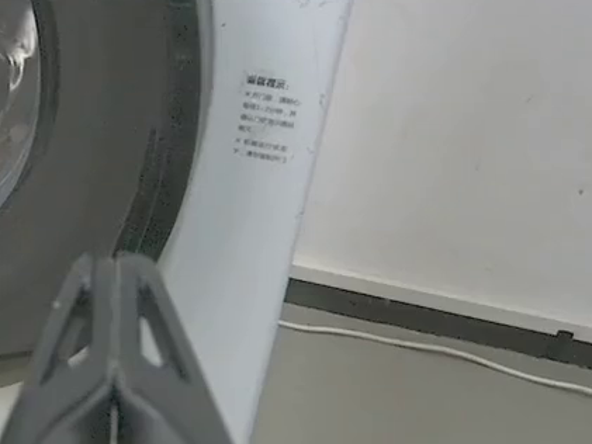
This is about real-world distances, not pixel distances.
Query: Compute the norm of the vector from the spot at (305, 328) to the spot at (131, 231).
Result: About 0.690 metres.
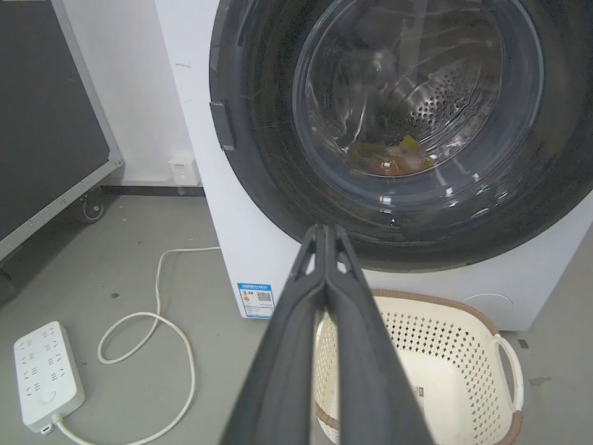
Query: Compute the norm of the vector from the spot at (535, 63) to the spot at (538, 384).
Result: About 0.571 metres.
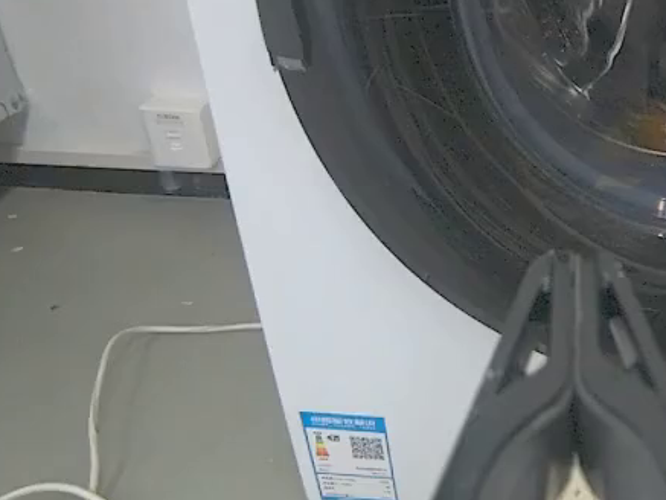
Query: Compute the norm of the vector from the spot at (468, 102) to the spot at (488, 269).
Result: About 0.102 metres.
